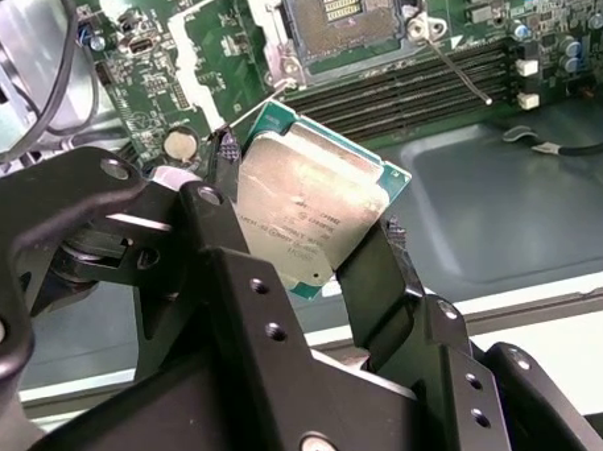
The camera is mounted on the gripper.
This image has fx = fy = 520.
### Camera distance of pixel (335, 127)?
approximately 31.8 cm

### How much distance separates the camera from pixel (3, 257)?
approximately 7.2 cm

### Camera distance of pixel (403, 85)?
approximately 30.5 cm

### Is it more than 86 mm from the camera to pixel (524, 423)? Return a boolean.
true

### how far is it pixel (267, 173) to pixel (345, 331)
approximately 9.1 cm

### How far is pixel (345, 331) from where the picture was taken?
approximately 21.1 cm

